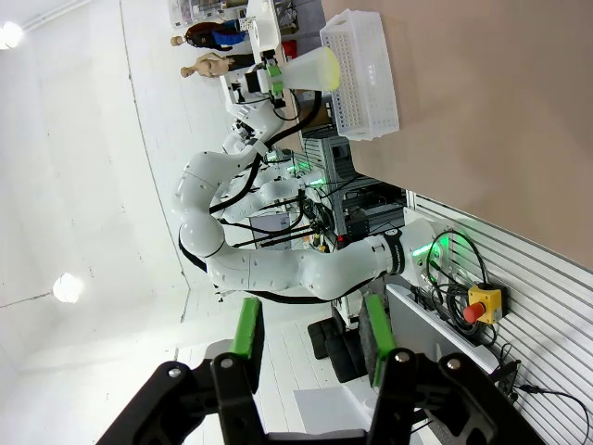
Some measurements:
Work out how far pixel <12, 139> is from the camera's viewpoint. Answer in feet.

11.1

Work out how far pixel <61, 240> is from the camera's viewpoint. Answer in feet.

13.1

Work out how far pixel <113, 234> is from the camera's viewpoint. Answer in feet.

13.8

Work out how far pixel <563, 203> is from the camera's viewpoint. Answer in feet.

1.1

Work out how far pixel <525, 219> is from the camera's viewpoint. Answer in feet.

1.3

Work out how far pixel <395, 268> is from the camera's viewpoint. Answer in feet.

2.9

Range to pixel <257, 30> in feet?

5.4

